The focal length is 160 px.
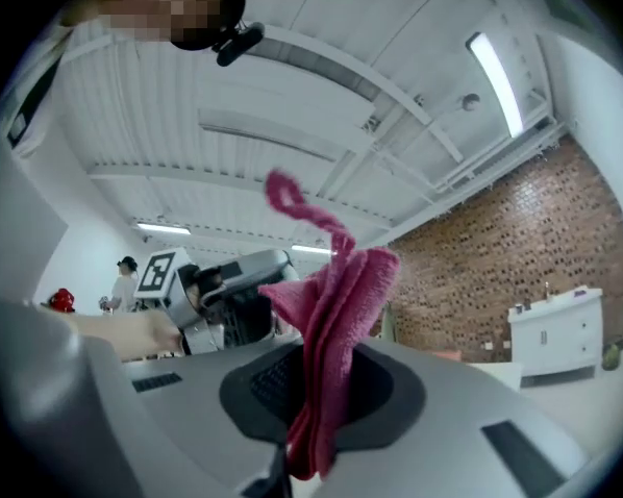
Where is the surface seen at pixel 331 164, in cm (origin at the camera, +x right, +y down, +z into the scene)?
(25.3, -111.8, 191.5)

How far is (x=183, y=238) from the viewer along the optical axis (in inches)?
143.76

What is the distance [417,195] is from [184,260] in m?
3.014

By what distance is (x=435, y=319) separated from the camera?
1850mm

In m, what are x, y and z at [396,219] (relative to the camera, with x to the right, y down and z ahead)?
(1.787, -0.642, 3.026)

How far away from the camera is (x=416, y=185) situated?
201.3cm

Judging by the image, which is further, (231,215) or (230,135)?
(231,215)

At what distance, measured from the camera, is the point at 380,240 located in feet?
10.746

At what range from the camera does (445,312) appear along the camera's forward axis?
5.717ft

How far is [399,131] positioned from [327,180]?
3.783ft

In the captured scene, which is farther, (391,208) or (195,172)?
(391,208)

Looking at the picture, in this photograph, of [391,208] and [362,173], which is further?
[391,208]

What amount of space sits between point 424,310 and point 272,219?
3241mm

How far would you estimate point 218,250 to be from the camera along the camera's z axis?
449.4 centimetres

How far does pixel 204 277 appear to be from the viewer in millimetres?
157

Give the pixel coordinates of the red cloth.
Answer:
(337, 300)

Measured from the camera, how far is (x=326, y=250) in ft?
11.650

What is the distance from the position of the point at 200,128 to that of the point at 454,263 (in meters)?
3.686
